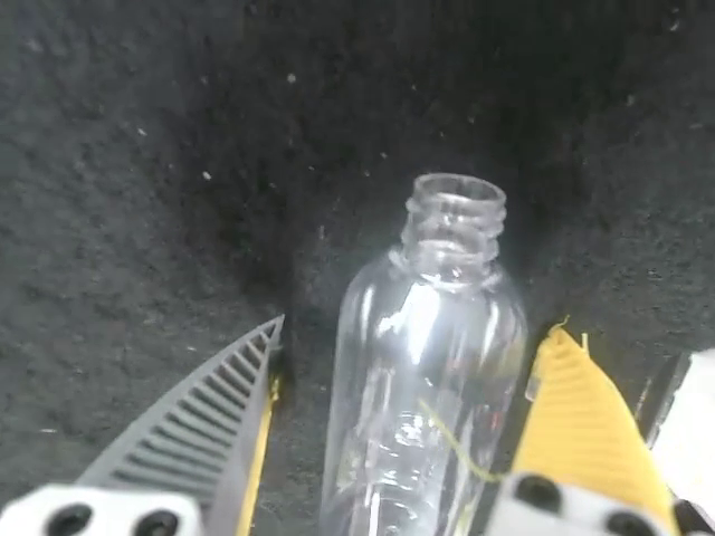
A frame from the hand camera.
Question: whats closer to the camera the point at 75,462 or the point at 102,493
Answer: That's the point at 102,493.

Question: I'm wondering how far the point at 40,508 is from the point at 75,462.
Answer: Close to 91 mm.

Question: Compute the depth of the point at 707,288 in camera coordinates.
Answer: The camera is 146 mm from the point at 707,288.

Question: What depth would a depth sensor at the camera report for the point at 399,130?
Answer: Depth: 117 mm.

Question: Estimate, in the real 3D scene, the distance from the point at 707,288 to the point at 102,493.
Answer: About 159 mm, straight-line.

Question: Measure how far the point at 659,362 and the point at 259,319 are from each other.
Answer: ~121 mm

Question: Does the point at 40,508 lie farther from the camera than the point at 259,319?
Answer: no

